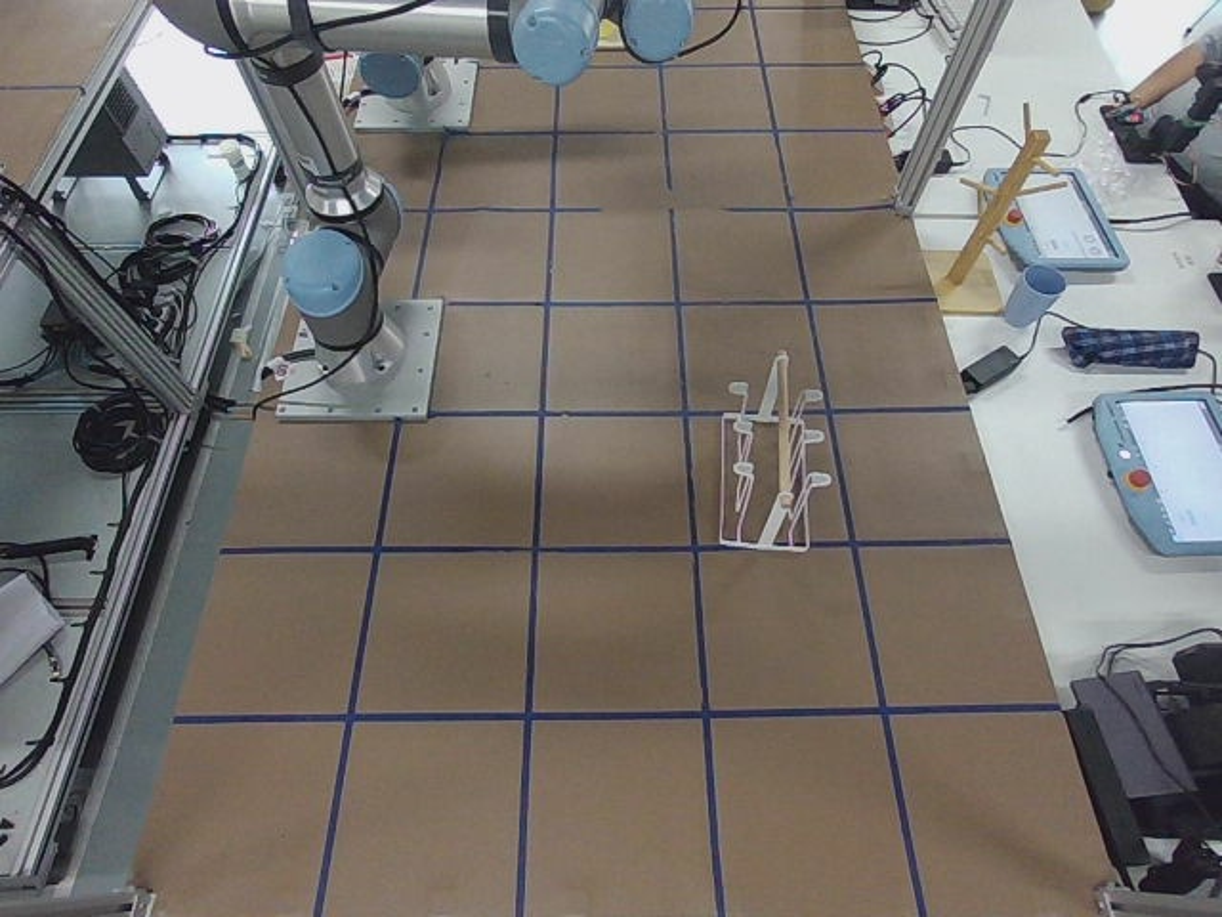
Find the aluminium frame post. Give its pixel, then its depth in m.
(974, 44), 1.109 m
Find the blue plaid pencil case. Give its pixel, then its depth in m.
(1085, 344), 1.304 m
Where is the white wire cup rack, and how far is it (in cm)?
(760, 488), 110.5 cm
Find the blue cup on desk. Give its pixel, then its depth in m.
(1039, 285), 1.310 m
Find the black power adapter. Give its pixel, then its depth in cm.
(1005, 360), 130.1 cm
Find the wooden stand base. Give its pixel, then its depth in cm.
(969, 277), 139.5 cm
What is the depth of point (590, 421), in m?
1.175
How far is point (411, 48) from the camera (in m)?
0.698
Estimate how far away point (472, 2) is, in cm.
65.9
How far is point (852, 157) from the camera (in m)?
1.493
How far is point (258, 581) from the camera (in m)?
1.041
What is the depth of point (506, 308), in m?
1.298
